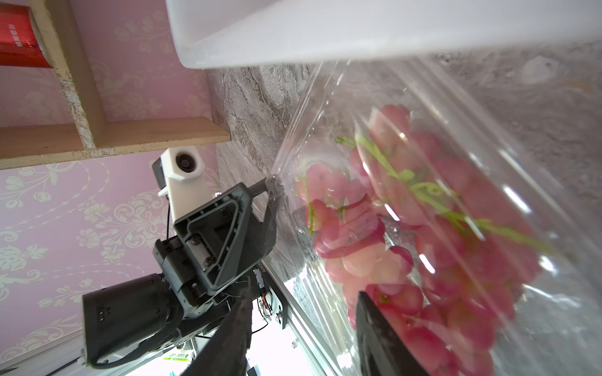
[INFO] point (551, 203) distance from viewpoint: 9 centimetres
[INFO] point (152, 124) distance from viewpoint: 46 centimetres
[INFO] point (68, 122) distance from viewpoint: 43 centimetres
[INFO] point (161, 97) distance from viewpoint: 50 centimetres
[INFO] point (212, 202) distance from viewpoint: 17 centimetres
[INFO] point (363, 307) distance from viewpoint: 8 centimetres
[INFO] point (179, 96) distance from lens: 52 centimetres
